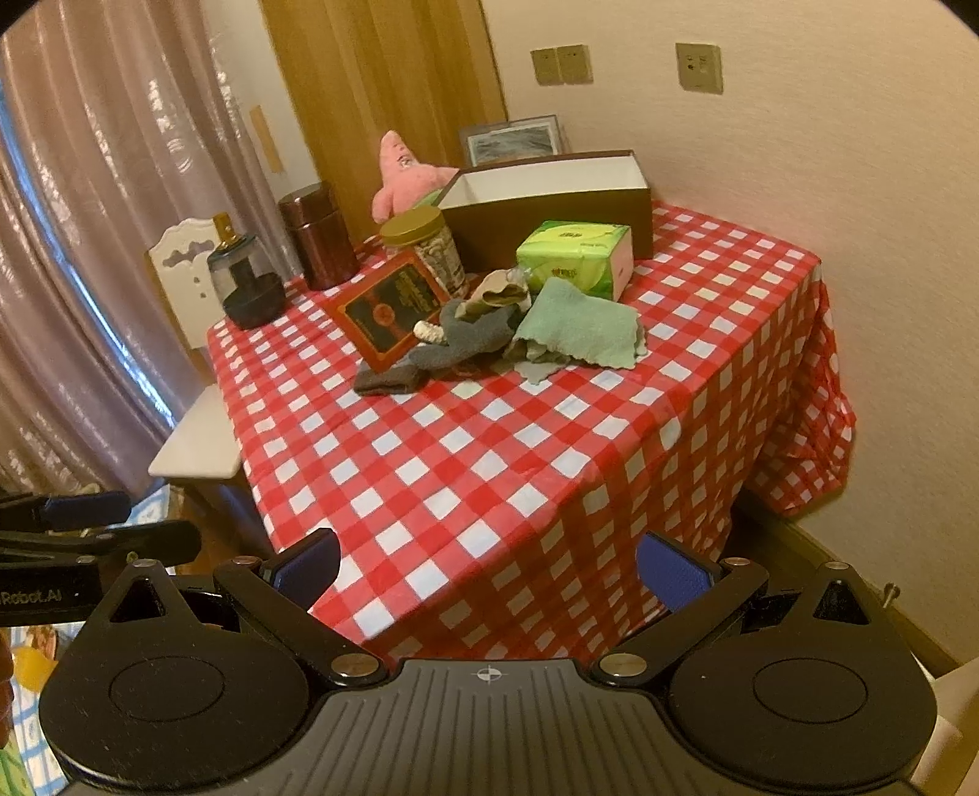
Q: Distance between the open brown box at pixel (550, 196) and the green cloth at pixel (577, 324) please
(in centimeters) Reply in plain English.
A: Taking depth into account, the open brown box at pixel (550, 196) and the green cloth at pixel (577, 324) are 23.8 centimeters apart.
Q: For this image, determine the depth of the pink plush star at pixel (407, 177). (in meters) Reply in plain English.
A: Looking through the camera, the pink plush star at pixel (407, 177) is about 0.811 meters away.
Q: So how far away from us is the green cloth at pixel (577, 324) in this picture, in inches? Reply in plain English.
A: In this image, the depth of the green cloth at pixel (577, 324) is roughly 19.3 inches.
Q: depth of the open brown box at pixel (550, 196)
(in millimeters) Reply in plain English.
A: The open brown box at pixel (550, 196) is at a depth of 593 millimeters.
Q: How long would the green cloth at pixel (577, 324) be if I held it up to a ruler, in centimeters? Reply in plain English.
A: The span of the green cloth at pixel (577, 324) along its longest direction is 12.6 centimeters.
